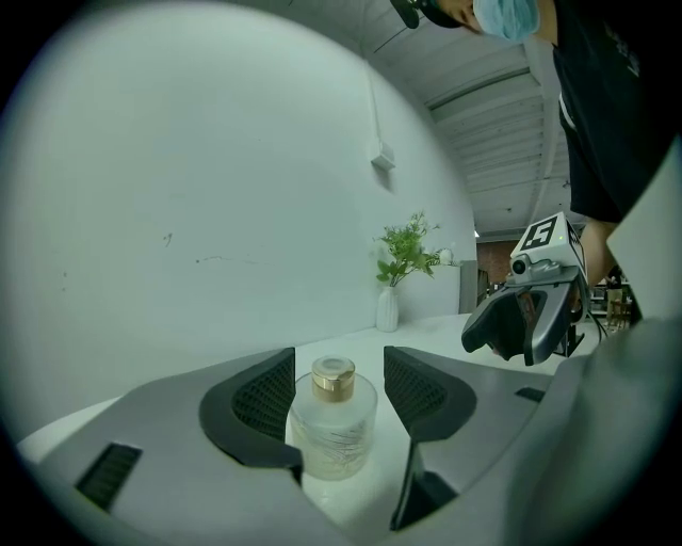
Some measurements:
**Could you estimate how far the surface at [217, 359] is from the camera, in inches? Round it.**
9 inches

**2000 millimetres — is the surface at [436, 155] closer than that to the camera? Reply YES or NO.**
YES

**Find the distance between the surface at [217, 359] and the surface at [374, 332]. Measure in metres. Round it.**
0.39 metres

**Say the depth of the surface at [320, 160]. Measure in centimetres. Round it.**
38 centimetres

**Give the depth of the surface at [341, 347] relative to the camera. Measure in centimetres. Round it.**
35 centimetres

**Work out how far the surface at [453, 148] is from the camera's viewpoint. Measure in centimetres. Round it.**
149 centimetres

